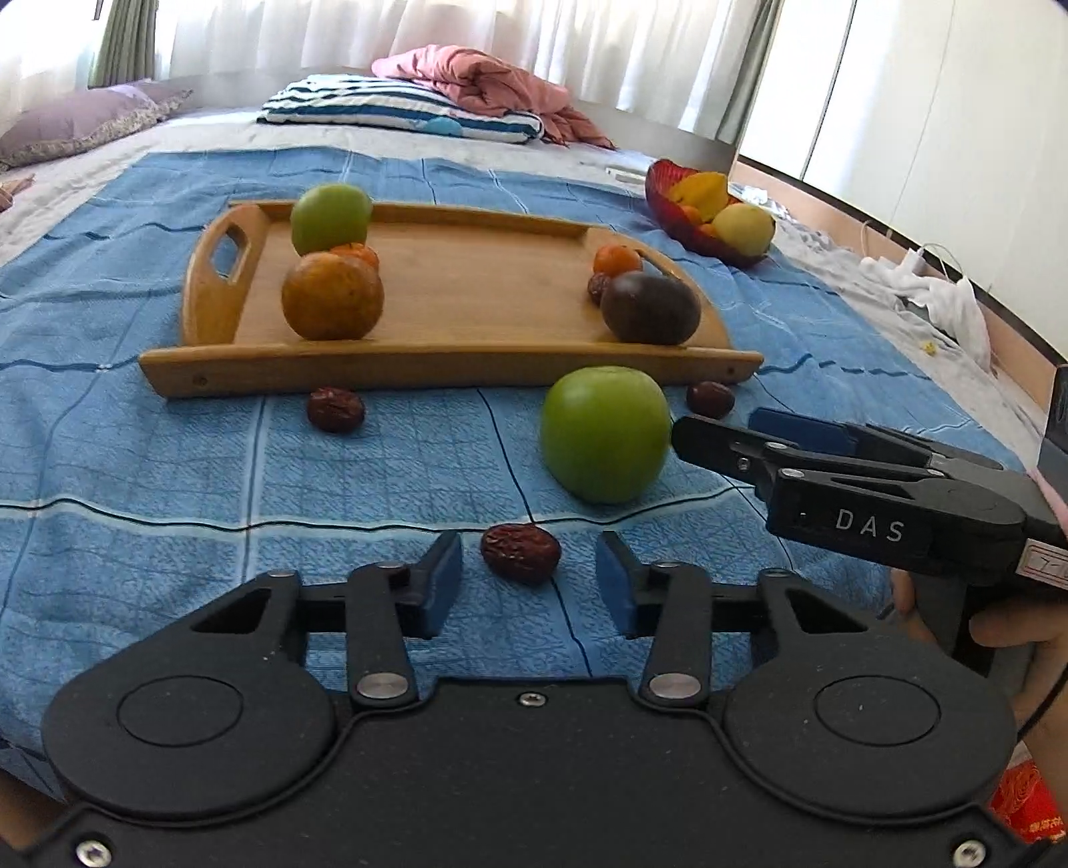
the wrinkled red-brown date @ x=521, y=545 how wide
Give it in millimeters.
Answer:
28 mm
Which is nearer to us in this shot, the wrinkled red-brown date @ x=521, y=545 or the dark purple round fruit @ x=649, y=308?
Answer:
the wrinkled red-brown date
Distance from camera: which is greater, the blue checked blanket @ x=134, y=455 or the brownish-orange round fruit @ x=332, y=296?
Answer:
the brownish-orange round fruit
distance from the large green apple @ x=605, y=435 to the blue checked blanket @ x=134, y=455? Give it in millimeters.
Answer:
197 mm
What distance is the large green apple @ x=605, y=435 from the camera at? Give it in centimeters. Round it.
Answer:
19 cm
